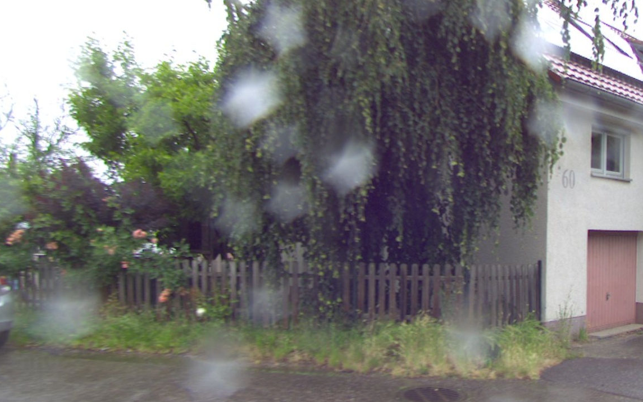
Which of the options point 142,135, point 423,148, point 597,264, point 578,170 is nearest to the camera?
point 423,148

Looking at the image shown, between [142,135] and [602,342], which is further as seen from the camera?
[142,135]

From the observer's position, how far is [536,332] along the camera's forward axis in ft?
24.1

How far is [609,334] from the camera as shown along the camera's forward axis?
31.1 feet

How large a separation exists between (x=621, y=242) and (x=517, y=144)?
5.44 m

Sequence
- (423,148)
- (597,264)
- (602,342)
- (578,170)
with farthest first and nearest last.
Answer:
(597,264) → (578,170) → (602,342) → (423,148)

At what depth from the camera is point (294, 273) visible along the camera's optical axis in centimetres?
858

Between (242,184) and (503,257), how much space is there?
180 inches

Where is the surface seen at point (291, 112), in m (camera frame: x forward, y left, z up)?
(6.69, 0.32, 0.99)

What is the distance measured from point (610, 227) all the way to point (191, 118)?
26.0 feet

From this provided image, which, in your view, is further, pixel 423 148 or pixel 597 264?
pixel 597 264

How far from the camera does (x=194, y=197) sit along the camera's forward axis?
11.4 meters

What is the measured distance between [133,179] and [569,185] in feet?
24.2

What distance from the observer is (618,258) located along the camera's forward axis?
10352 mm

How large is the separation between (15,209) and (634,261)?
12144 mm

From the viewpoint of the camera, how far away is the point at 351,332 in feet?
26.2

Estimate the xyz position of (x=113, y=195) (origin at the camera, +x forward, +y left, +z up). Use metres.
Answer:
(10.40, 3.59, 0.07)

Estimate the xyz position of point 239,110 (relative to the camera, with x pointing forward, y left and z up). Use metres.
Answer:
(7.85, 1.07, 1.16)

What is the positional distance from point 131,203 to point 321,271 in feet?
12.3

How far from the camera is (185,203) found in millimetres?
11590

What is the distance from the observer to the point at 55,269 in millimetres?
10248

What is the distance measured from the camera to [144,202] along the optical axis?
405 inches
